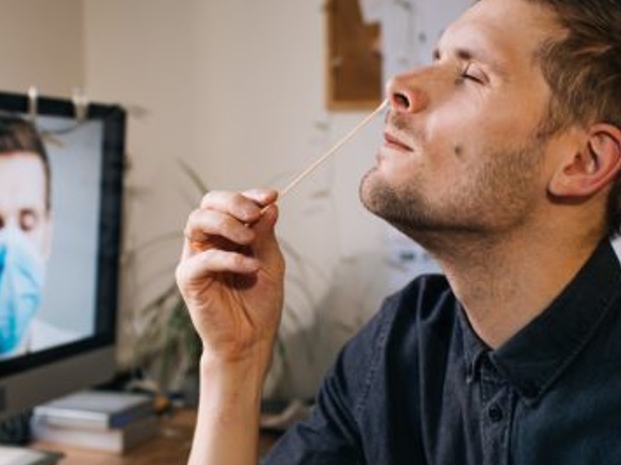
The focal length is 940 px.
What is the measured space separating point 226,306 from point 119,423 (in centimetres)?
75

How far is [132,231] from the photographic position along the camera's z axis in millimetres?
2252

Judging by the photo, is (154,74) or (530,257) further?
(154,74)

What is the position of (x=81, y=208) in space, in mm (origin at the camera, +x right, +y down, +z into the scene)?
(-405, -42, 1655)

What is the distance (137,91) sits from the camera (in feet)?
7.26

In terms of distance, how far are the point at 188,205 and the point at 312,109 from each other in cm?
38

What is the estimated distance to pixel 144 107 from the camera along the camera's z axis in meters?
2.21

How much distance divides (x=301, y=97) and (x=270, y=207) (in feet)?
3.36

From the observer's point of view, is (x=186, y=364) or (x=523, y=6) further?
(x=186, y=364)

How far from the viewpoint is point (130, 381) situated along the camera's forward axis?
213cm

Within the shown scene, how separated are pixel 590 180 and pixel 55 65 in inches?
56.2

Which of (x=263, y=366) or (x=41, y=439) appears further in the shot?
(x=41, y=439)

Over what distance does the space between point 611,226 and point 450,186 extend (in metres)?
0.23

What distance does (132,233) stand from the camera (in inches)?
88.6

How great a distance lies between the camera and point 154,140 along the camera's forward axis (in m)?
2.21

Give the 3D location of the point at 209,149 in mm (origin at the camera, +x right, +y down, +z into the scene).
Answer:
(-234, -191, 2162)

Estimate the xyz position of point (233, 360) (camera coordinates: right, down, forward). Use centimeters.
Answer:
(-9, 15, 111)

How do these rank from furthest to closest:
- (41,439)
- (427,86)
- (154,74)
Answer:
(154,74)
(41,439)
(427,86)

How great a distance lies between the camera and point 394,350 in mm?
1216

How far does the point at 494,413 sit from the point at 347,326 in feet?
3.39

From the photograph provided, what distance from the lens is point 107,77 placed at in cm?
224

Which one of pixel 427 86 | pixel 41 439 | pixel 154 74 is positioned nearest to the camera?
pixel 427 86

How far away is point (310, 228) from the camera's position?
2.09 m
